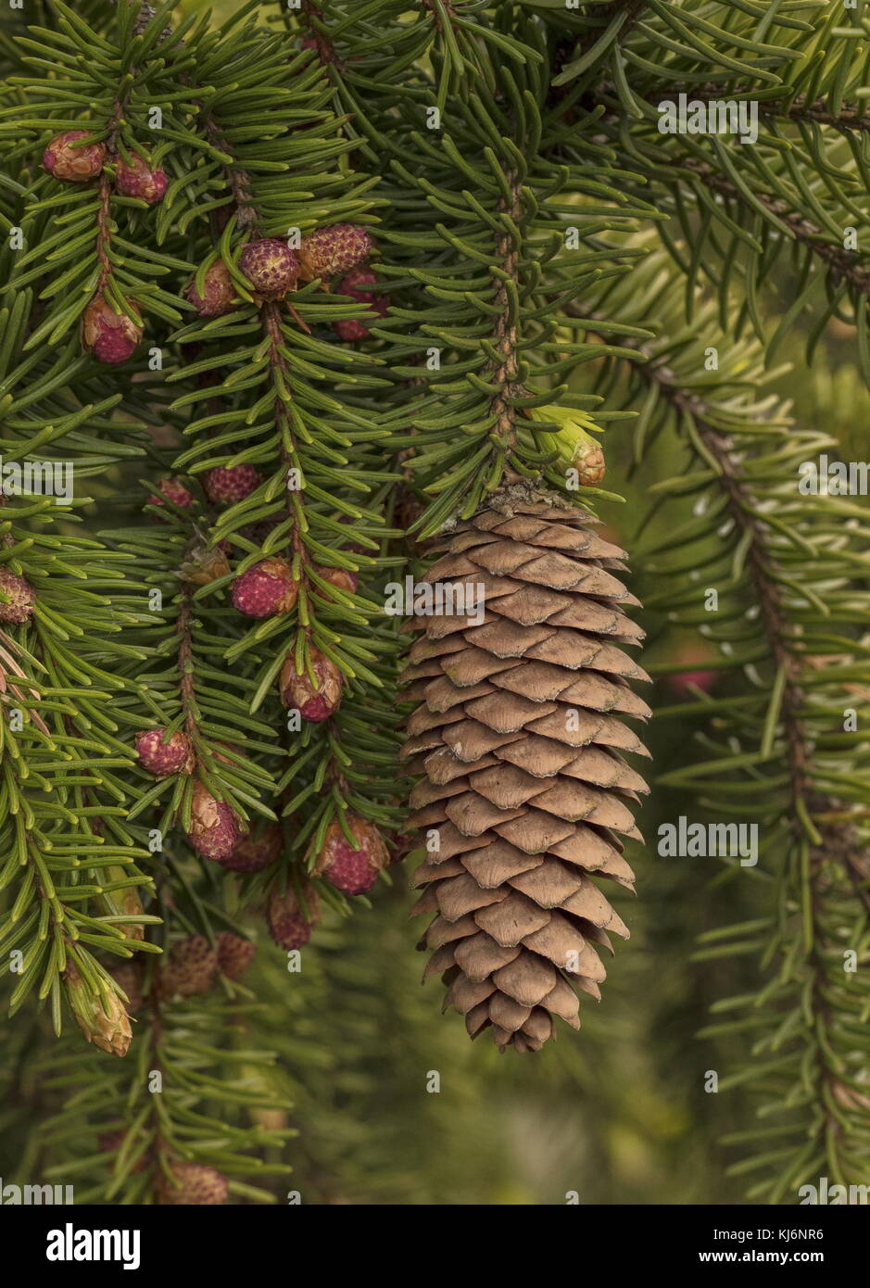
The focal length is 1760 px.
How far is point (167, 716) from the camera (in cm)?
33.0
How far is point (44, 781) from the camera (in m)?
0.30
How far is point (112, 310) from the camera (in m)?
0.33
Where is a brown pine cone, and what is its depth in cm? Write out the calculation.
Position in the image: (523, 763)
Endpoints: (515, 1044), (526, 488)
Size in pixels = √((526 - 515)² + (1044 - 488)²) = 556 px
Actual size ≈ 10.4 cm
Depth = focal length × actual size / size in pixels = 1760 × 10.4 / 556 = 32.9 cm
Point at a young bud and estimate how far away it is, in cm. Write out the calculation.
Position in the image: (99, 1016)
Endpoints: (66, 968), (126, 1053)
Size in pixels = √((126 - 66)² + (1053 - 968)²) = 104 px
Actual size ≈ 1.9 cm
Depth = focal length × actual size / size in pixels = 1760 × 1.9 / 104 = 32.2 cm
